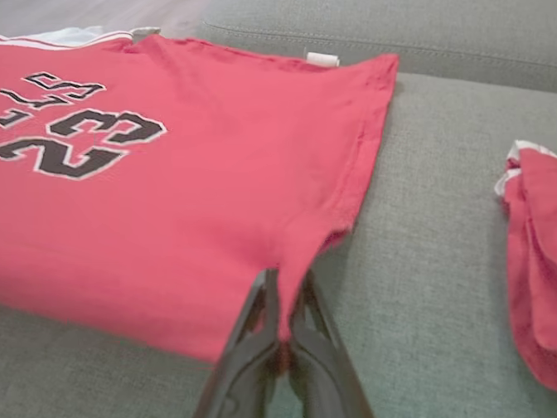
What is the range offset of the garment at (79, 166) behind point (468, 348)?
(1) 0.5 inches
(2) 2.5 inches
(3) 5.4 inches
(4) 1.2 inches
(2) 2.5 inches
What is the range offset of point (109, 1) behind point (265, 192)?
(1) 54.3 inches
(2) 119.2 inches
(1) 54.3 inches
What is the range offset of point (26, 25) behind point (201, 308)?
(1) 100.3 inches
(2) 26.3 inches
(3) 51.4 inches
(3) 51.4 inches
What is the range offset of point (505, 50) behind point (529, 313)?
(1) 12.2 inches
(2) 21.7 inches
(1) 12.2 inches
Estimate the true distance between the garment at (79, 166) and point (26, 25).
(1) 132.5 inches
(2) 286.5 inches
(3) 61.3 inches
(3) 61.3 inches
